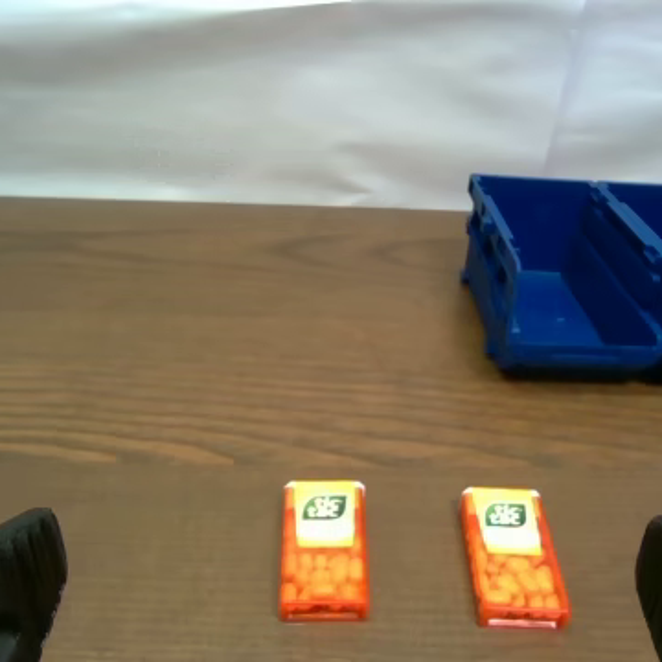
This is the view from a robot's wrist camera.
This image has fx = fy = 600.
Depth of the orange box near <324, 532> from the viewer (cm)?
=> 26.9
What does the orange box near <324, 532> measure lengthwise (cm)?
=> 6.2
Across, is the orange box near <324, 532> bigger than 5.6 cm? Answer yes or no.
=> no
